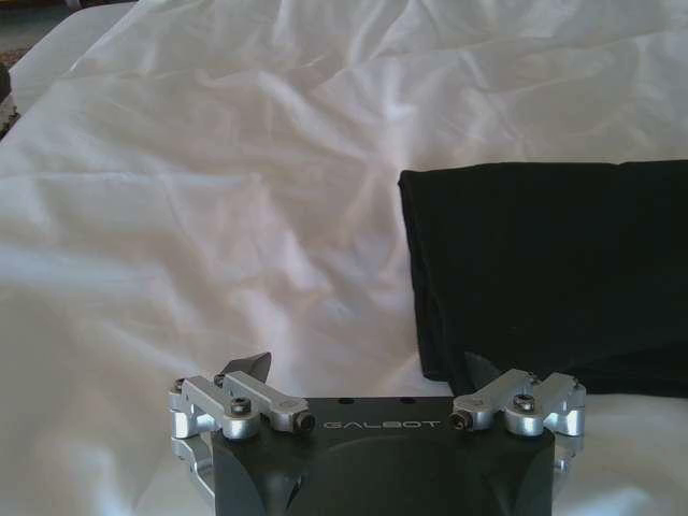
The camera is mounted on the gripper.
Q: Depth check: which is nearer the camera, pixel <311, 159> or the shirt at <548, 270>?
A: Comparing pixel <311, 159> with the shirt at <548, 270>, the nearer to the camera is the shirt at <548, 270>.
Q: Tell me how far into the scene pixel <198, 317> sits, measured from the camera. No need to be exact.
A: Seen from the camera, pixel <198, 317> lies at a depth of 25 cm.
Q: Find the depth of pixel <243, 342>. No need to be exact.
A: From the lens, pixel <243, 342> is about 24 cm away.
